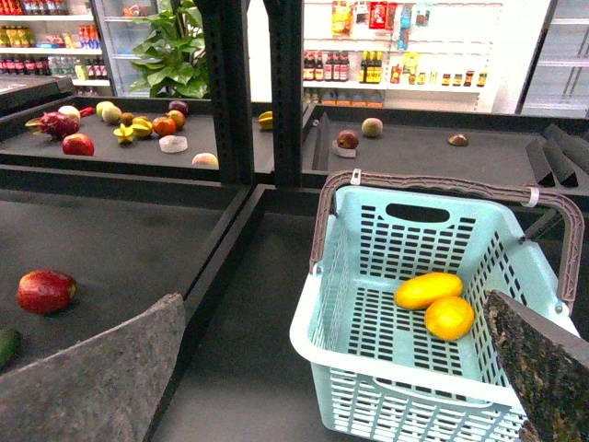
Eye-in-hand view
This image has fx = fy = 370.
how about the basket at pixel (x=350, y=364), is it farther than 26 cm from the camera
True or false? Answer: True
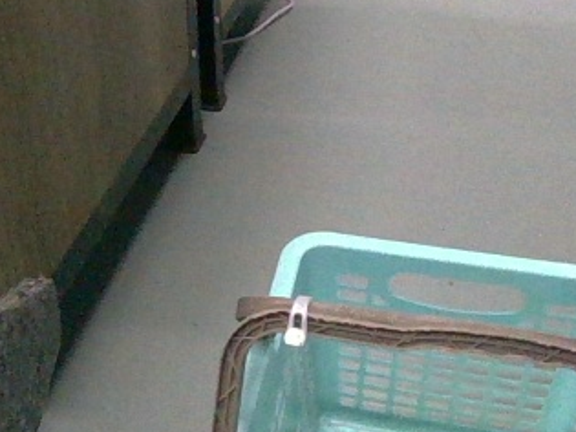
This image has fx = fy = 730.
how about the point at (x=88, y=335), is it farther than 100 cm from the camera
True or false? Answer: False
